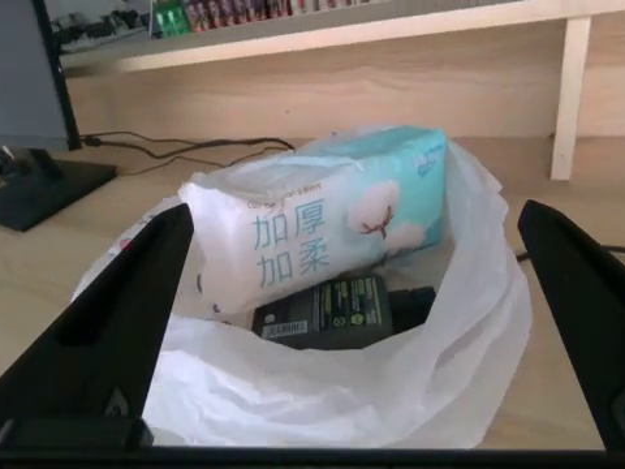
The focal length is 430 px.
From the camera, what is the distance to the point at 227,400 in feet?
0.516

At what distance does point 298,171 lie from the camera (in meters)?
0.297

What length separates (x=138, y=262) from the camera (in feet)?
0.315

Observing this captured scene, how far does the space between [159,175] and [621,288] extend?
673mm

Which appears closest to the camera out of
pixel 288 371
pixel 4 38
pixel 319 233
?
pixel 288 371

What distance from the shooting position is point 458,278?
0.225m

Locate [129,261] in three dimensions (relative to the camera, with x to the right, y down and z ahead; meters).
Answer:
(-0.040, 0.006, 0.095)

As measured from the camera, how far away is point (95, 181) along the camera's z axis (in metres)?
0.699

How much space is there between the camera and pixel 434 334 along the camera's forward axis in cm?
19.5

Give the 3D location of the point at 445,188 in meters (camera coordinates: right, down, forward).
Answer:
(0.110, -0.038, 0.347)

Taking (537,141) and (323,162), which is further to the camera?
(537,141)

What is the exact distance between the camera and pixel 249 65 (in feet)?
2.038

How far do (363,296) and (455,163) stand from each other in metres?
0.124

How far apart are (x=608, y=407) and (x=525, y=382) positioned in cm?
20.1

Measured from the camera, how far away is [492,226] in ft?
0.851

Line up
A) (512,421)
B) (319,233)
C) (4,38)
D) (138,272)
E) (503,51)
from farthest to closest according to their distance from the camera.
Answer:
(4,38) > (503,51) > (319,233) > (512,421) > (138,272)

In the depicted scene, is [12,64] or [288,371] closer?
[288,371]

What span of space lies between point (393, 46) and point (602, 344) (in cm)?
49.2

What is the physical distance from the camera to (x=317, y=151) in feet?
1.050

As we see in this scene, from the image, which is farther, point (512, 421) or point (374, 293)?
point (374, 293)

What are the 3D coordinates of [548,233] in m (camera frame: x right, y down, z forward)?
(0.061, 0.000, 0.107)

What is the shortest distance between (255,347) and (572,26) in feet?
1.220

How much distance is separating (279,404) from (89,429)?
103 mm
